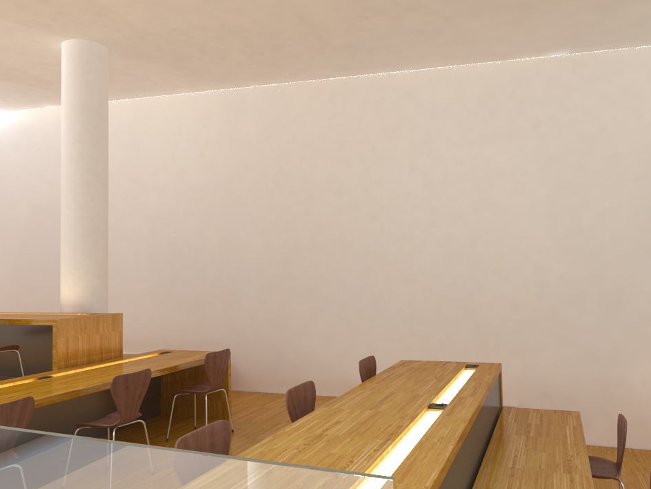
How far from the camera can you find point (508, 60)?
604 cm

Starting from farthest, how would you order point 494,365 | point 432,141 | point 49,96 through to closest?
point 49,96
point 432,141
point 494,365

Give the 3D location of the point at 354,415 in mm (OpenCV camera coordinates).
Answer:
(141, 820, 2942)

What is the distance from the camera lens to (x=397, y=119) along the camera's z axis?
21.0 ft

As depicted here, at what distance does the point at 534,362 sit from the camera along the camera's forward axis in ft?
19.1

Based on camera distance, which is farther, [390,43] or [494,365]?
[390,43]

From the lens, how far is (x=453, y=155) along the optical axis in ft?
20.3

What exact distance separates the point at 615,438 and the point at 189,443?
4.66 metres

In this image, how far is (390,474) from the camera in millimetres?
2125

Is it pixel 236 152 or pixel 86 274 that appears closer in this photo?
pixel 86 274

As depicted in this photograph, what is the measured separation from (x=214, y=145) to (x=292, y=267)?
175 centimetres

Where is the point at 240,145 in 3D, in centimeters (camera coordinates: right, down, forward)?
(-98, -114, 704)

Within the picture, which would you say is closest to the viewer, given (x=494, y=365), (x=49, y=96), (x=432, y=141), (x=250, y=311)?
(x=494, y=365)

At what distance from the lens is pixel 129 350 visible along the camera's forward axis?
7.46 metres

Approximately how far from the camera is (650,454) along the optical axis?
5.32 meters

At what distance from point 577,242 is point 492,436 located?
8.90ft

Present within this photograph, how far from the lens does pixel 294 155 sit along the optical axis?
680cm

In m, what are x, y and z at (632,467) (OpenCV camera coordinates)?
(2.48, 1.80, 4.99)

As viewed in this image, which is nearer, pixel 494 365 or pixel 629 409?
pixel 494 365

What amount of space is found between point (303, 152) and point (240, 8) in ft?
6.46

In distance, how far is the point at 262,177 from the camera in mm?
6926

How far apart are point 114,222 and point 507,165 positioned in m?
4.72

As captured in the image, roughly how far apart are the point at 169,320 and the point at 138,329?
1.51ft
